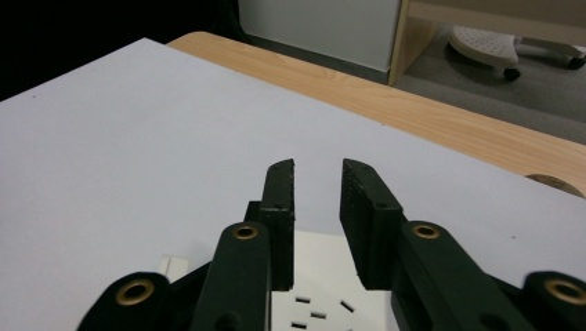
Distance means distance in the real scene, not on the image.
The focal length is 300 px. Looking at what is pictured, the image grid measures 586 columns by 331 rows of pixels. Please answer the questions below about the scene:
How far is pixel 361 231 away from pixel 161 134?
0.270m

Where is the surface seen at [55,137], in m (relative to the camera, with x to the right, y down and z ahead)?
(-0.246, -0.029, 0.310)

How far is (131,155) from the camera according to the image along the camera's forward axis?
0.284 meters

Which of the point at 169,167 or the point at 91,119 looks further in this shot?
the point at 91,119

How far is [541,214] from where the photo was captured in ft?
0.698

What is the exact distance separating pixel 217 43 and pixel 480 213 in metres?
0.443

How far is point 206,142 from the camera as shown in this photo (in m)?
0.290

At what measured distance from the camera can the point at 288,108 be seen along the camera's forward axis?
0.321m

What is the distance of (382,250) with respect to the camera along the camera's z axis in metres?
0.079

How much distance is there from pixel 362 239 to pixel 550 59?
1992mm

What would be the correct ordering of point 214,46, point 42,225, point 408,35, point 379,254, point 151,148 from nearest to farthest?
point 379,254
point 42,225
point 151,148
point 214,46
point 408,35

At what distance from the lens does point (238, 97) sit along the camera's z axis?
13.41 inches

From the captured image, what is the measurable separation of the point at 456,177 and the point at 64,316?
0.955 feet

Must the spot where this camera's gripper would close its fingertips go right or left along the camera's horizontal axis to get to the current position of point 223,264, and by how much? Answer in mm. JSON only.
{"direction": "left", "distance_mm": 23}

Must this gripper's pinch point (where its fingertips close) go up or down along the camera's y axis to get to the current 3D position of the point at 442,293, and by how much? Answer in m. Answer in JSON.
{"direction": "down", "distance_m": 0.016}

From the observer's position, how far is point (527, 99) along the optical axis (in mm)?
1290

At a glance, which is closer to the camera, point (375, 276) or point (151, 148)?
point (375, 276)

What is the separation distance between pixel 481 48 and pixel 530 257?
1554 mm

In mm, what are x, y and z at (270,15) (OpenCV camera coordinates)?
(-115, -770, 1540)

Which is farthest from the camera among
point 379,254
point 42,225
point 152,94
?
point 152,94

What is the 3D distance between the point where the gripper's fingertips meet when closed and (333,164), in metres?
0.149

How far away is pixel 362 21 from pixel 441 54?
59.1 centimetres

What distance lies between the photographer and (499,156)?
0.282m

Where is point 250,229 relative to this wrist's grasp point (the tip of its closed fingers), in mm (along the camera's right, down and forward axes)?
(-19, 9, -41)

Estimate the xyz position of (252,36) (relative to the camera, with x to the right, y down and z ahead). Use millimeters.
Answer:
(-225, -722, 1678)

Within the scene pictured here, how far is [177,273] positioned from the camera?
166 mm

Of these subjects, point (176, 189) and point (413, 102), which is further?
point (413, 102)
